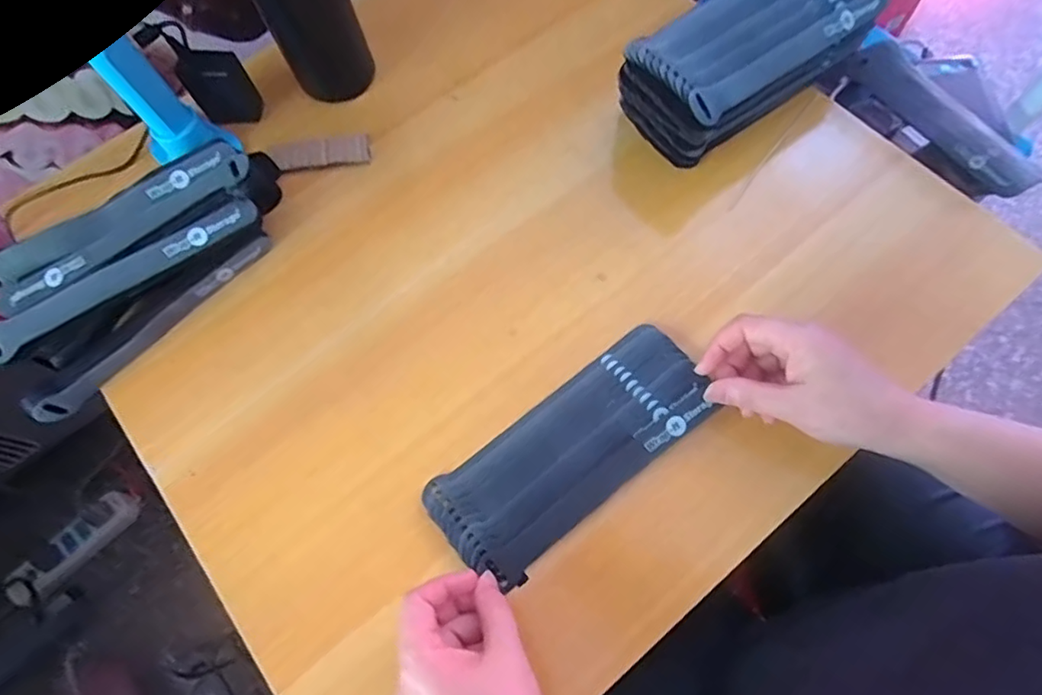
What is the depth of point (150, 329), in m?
0.422
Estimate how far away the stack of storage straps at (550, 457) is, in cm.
38.1
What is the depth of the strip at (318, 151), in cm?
48.2
